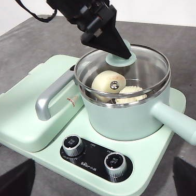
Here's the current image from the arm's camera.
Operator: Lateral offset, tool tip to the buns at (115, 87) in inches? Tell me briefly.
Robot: Estimate: 0.8 inches to the right.
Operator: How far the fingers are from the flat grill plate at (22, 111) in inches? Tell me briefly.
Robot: 14.4 inches from the fingertips.
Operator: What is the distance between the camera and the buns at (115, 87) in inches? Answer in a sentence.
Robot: The camera is 16.1 inches from the buns at (115, 87).
